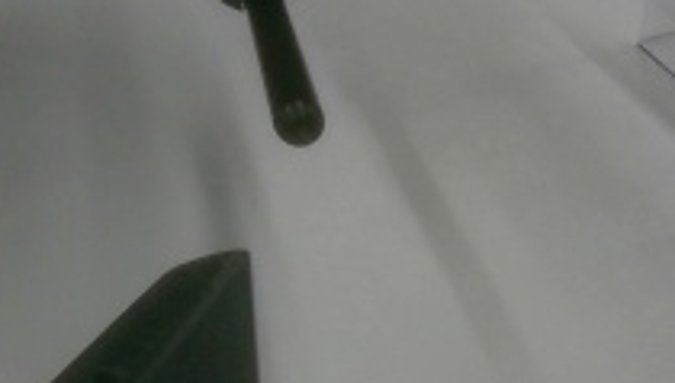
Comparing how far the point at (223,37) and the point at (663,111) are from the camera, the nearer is the point at (663,111).
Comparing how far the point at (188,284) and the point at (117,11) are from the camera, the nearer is the point at (188,284).
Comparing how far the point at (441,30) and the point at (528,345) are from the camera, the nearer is the point at (528,345).
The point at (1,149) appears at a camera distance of 318 mm.
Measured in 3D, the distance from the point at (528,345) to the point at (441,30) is 196 mm.
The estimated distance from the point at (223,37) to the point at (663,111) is 218 mm.
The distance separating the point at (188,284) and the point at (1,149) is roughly 262 mm.
